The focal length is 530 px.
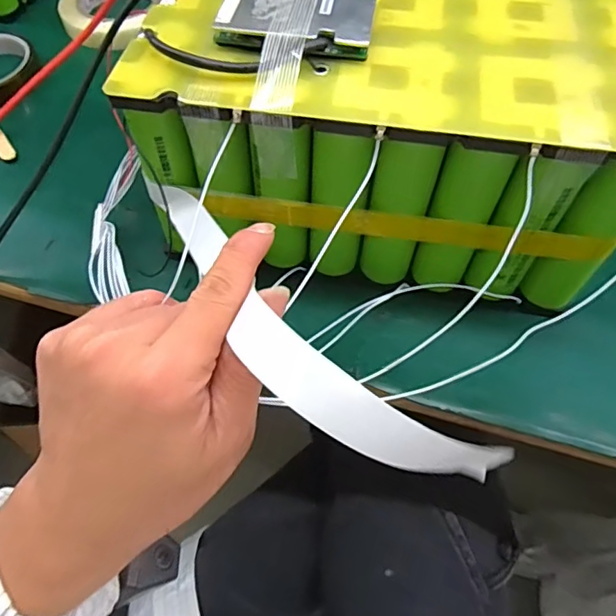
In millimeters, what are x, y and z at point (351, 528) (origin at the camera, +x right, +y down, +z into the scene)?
(32, 169, 441)

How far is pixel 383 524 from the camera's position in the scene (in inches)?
16.96

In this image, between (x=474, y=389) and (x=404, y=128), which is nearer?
(x=404, y=128)

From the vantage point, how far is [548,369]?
13.45 inches

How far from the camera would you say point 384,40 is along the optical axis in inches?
10.65

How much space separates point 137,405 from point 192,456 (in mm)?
30

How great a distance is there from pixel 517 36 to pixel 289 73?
0.12 m

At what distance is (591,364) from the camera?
340 mm

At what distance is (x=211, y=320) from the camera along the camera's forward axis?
0.20m

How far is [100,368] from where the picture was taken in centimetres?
18.4

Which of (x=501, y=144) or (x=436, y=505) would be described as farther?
(x=436, y=505)

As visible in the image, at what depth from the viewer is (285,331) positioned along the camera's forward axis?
0.18 meters

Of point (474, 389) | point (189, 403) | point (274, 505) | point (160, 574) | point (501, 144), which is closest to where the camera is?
point (189, 403)

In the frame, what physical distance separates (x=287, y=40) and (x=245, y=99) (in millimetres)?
37

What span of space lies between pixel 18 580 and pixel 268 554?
0.861 feet

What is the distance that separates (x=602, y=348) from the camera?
0.34m

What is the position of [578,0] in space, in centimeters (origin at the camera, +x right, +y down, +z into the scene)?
(15.0, -17.2, 29.2)

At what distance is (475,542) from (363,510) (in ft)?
0.27

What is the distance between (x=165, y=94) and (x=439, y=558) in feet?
1.20

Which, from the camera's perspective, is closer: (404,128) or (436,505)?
(404,128)

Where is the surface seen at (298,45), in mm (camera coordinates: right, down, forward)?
(-4, -129, 250)

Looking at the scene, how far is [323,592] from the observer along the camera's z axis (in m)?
0.43

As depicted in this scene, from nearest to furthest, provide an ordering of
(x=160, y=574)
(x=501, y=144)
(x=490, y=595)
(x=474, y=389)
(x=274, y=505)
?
(x=501, y=144)
(x=160, y=574)
(x=474, y=389)
(x=490, y=595)
(x=274, y=505)
